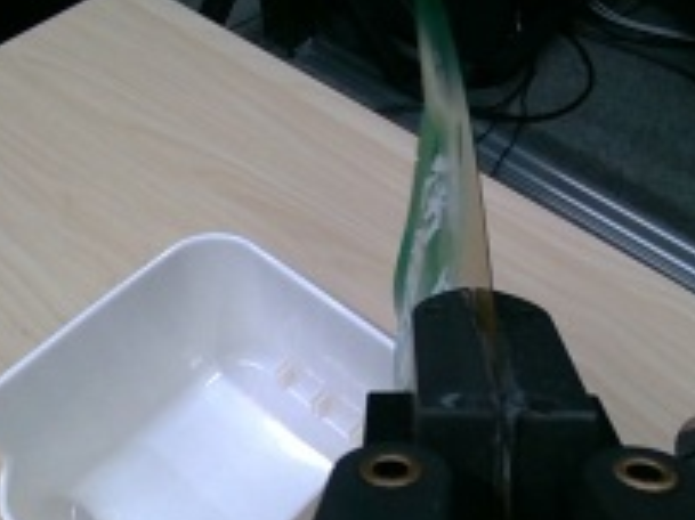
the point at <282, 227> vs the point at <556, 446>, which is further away The point at <282, 227>.
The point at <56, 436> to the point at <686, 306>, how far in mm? 331 millimetres.
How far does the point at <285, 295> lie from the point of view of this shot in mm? 329 millimetres.
